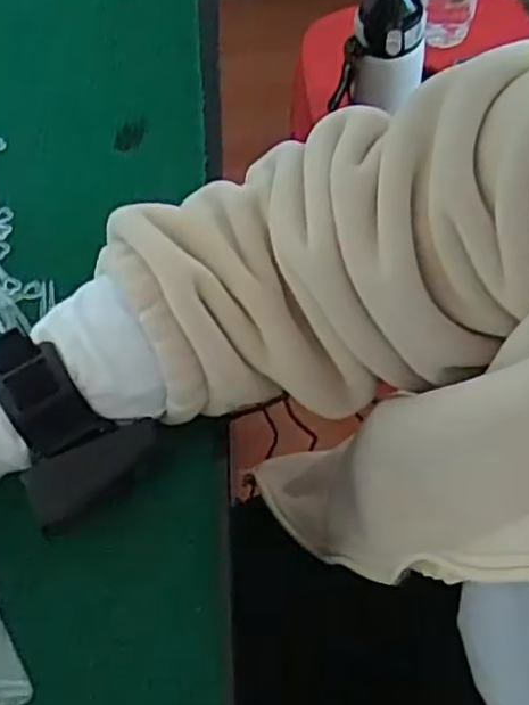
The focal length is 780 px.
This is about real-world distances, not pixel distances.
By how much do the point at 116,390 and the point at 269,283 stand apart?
91mm

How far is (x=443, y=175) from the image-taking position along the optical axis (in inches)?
12.30

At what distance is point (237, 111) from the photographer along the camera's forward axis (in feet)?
4.638

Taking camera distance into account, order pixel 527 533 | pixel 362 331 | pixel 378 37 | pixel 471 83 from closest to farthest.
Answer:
pixel 527 533, pixel 471 83, pixel 362 331, pixel 378 37

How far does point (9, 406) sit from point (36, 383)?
0.054 ft

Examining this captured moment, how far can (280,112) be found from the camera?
4.748 ft

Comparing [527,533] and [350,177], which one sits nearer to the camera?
[527,533]

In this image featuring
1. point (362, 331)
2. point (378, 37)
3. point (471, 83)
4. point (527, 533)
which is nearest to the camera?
point (527, 533)

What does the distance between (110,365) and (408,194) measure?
0.519 feet

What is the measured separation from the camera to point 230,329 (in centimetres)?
37.2

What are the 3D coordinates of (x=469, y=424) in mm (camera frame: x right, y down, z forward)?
(84, 29, 321)

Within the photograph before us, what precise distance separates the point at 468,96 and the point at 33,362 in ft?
0.751

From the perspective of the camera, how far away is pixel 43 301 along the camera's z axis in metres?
0.468

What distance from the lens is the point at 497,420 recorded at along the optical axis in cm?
30.6

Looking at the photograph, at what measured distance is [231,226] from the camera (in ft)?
1.250

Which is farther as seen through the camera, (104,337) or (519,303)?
(104,337)

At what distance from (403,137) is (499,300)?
0.086 meters

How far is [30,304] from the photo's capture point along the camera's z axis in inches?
18.43

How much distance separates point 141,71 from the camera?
0.879 metres

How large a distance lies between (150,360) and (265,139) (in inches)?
46.67

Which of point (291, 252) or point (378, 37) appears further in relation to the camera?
point (378, 37)

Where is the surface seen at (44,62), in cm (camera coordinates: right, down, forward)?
(-24.2, -31.9, 85.0)

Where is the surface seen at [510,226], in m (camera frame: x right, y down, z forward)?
(0.091, -0.047, 0.293)
